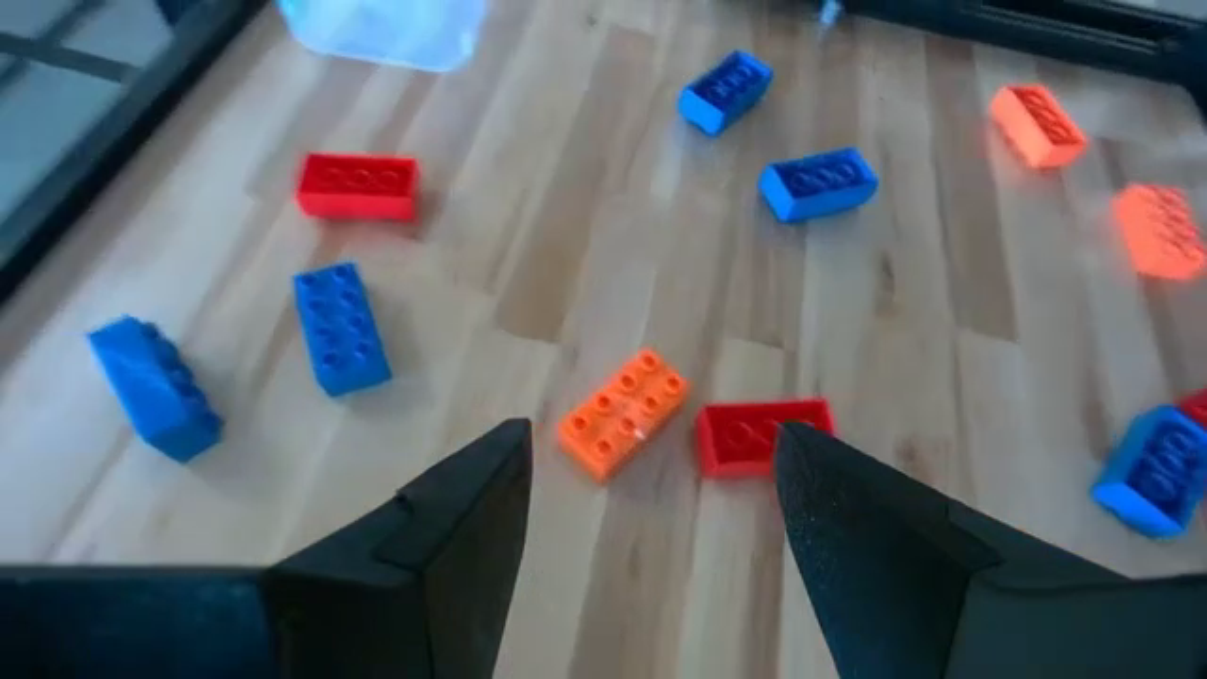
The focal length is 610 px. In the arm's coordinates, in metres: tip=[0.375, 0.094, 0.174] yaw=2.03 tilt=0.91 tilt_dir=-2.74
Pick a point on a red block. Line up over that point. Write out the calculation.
Red block: pixel (736, 425)
Where the gripper would land: (600, 615)
Error right in the picture ≈ 0.064 m
Error up in the picture ≈ 0.082 m
Picture right, in the arm's axes = (cos(yaw), sin(yaw)) = (cos(2.03), sin(2.03)) = (-0.443, 0.896)
Picture up, in the arm's axes = (-sin(yaw), cos(yaw)) = (-0.896, -0.443)
Move = error right × picture right + error up × picture up = 0.064 × (-0.443, 0.896) + 0.082 × (-0.896, -0.443) = (-0.102, 0.021) m
New position = tip + move = (0.375, 0.094) + (-0.102, 0.021) = (0.273, 0.115) m
Length of the move = √((-0.102)² + 0.021²) = 0.104 m
Lined up already (within 0.02 m)? 0.104 ≥ 0.02, so no
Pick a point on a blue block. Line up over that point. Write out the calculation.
Blue block: pixel (349, 361)
Where the gripper would land: (600, 615)
Error right in the picture ≈ -0.123 m
Error up in the picture ≈ 0.106 m
Picture right, in the arm's axes = (cos(yaw), sin(yaw)) = (cos(2.03), sin(2.03)) = (-0.443, 0.896)
Picture up, in the arm's axes = (-sin(yaw), cos(yaw)) = (-0.896, -0.443)
Move = error right × picture right + error up × picture up = -0.123 × (-0.443, 0.896) + 0.106 × (-0.896, -0.443) = (-0.040, -0.157) m
New position = tip + move = (0.375, 0.094) + (-0.040, -0.157) = (0.335, -0.063) m
Length of the move = √((-0.040)² + (-0.157)²) = 0.162 m
Lined up already (within 0.02 m)? 0.162 ≥ 0.02, so no
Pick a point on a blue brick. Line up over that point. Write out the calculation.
Blue brick: pixel (719, 97)
Where the gripper would land: (600, 615)
Error right in the picture ≈ 0.077 m
Error up in the picture ≈ 0.321 m
Picture right, in the arm's axes = (cos(yaw), sin(yaw)) = (cos(2.03), sin(2.03)) = (-0.443, 0.896)
Picture up, in the arm's axes = (-sin(yaw), cos(yaw)) = (-0.896, -0.443)
Move = error right × picture right + error up × picture up = 0.077 × (-0.443, 0.896) + 0.321 × (-0.896, -0.443) = (-0.322, -0.073) m
New position = tip + move = (0.375, 0.094) + (-0.322, -0.073) = (0.053, 0.021) m
Length of the move = √((-0.322)² + (-0.073)²) = 0.330 m
Lined up already (within 0.02 m)? 0.330 ≥ 0.02, so no
